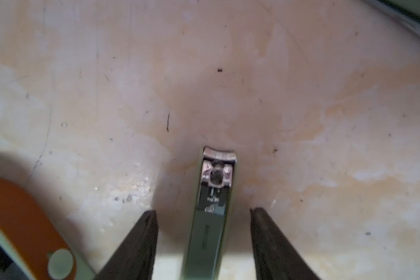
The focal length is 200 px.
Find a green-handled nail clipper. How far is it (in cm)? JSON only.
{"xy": [211, 234], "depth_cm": 9.7}
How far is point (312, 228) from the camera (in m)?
0.104
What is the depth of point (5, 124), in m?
0.097
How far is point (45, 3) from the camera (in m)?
0.090
